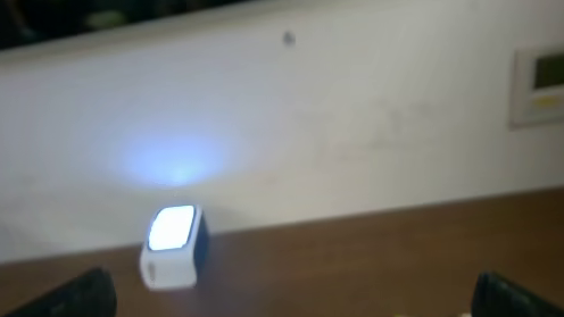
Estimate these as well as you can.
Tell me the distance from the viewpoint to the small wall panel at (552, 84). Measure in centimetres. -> 57.0 centimetres.
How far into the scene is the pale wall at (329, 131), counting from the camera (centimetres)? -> 62.5 centimetres.
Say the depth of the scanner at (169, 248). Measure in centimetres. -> 59.3 centimetres.
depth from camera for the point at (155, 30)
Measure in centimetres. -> 58.3 centimetres.
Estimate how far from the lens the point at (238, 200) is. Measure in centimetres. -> 69.1 centimetres.
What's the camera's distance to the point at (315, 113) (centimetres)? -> 61.3 centimetres.
